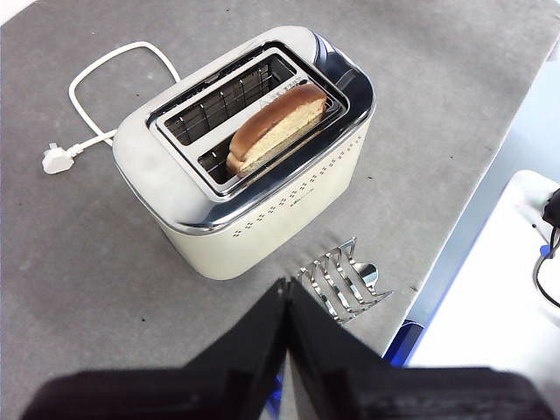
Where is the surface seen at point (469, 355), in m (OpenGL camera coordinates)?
(0.214, -0.170, -0.468)

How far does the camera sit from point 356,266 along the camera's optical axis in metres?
0.507

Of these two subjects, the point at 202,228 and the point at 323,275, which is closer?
the point at 202,228

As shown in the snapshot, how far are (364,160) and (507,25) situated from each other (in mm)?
382

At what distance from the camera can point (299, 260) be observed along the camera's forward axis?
509mm

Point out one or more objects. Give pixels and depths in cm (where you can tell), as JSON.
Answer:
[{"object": "rack", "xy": [342, 278], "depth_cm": 50.0}, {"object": "toaster", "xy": [262, 215], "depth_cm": 37.1}, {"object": "white power cable", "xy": [99, 61]}]

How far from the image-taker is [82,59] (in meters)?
0.635

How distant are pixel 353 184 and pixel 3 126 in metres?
0.515

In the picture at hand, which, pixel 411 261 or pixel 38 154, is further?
pixel 38 154

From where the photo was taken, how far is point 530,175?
566mm

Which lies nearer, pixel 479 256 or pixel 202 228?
pixel 202 228

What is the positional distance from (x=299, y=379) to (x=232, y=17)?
69.7cm

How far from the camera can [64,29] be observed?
0.659m

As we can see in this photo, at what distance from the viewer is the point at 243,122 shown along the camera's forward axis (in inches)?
14.85

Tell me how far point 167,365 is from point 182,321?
0.050 m

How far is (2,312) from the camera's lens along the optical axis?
0.473 m

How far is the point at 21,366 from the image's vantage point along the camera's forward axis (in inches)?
17.72

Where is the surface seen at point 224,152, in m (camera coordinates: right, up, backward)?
(-0.059, 0.055, -0.375)
